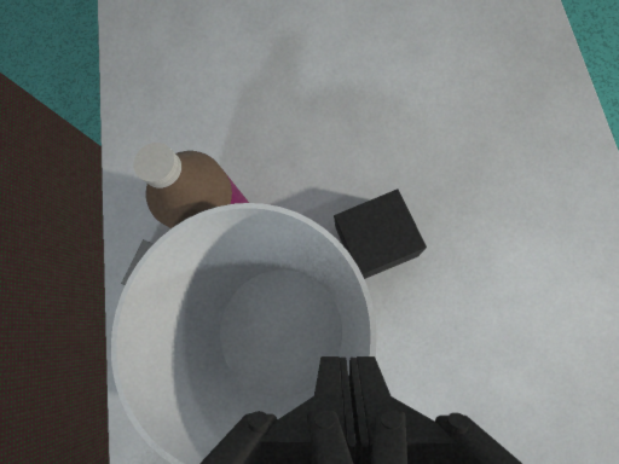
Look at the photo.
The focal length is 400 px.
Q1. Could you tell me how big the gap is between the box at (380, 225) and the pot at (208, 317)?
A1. about 0.018 metres

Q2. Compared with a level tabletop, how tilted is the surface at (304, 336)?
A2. about 0 degrees

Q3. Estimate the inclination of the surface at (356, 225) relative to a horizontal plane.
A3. about 0 degrees

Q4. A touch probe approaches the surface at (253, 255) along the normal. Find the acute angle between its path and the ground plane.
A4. about 11 degrees

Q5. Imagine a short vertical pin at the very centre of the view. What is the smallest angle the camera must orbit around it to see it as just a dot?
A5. about 15 degrees

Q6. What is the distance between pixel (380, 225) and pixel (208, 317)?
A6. about 0.198 metres

